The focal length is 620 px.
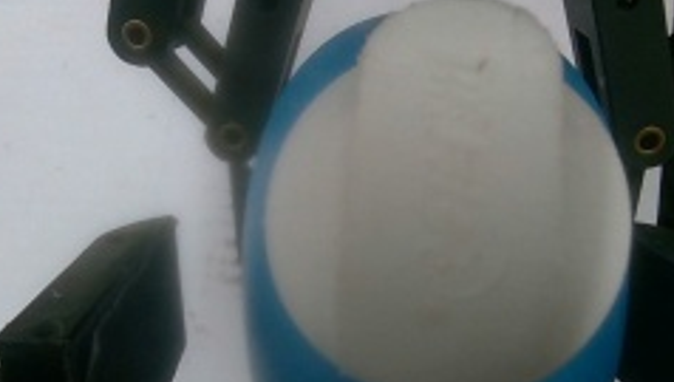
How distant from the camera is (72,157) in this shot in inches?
16.05

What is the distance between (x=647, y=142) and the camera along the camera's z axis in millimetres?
91

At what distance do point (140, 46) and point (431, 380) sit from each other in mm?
85

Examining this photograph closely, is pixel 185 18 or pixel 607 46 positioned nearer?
pixel 607 46

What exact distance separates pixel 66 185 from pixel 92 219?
0.030 metres

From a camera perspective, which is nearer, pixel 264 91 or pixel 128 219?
pixel 264 91

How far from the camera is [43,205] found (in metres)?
0.404

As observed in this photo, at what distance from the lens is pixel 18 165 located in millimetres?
412

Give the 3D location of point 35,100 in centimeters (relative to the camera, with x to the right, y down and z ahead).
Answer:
(-20.5, -6.1, 41.9)

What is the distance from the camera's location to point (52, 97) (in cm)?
41.7

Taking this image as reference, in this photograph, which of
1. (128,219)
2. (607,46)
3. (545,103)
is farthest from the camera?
(128,219)

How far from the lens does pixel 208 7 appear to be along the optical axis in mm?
412

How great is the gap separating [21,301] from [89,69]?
0.160m

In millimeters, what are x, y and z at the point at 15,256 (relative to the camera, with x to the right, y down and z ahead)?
(-212, 43, 401)

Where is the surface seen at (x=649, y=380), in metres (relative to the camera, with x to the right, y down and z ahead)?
(0.055, 0.033, 0.106)

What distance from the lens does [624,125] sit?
8.8cm

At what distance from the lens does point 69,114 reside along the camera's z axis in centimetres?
41.4

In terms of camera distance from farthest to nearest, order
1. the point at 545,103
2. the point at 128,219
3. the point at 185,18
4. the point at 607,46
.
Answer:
the point at 128,219, the point at 185,18, the point at 607,46, the point at 545,103

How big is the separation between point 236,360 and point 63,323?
0.968 ft

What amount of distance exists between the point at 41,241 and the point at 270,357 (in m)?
0.370

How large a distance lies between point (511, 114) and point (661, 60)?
0.165 ft

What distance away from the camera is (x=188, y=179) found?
15.51 inches

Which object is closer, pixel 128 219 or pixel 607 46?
pixel 607 46
